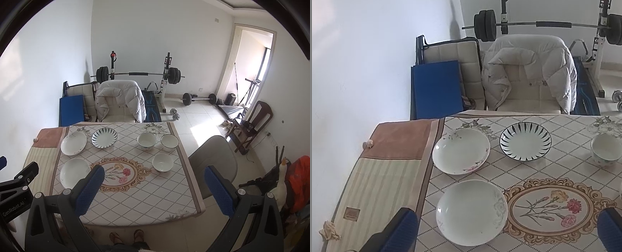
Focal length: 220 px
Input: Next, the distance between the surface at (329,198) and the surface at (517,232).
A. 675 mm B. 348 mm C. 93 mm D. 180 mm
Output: A
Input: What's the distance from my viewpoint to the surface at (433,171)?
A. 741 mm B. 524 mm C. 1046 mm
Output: A
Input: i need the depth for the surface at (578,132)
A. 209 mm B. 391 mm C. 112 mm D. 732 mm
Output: D
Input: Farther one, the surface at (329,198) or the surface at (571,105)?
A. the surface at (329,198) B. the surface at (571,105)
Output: B
